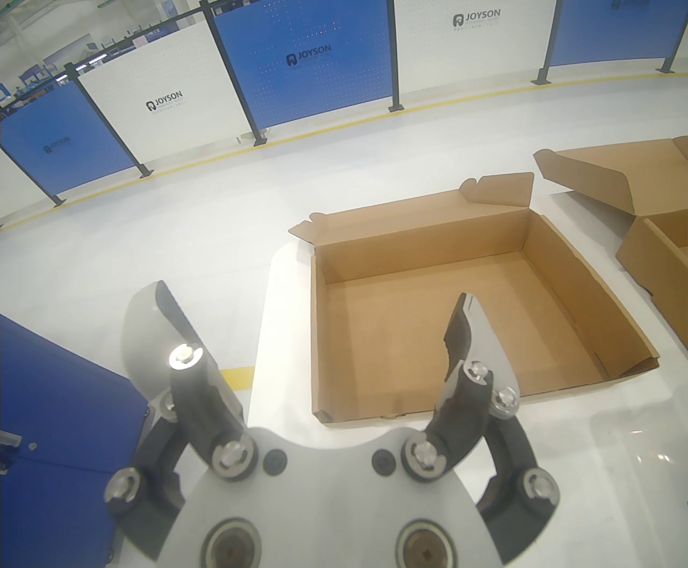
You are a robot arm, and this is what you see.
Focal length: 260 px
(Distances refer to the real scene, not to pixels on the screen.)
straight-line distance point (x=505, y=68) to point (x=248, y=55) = 8 ft
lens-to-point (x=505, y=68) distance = 8 ft
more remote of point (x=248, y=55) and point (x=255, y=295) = point (x=248, y=55)
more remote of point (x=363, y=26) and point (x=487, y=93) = point (x=487, y=93)
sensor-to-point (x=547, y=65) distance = 8 ft
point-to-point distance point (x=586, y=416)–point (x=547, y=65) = 12 ft
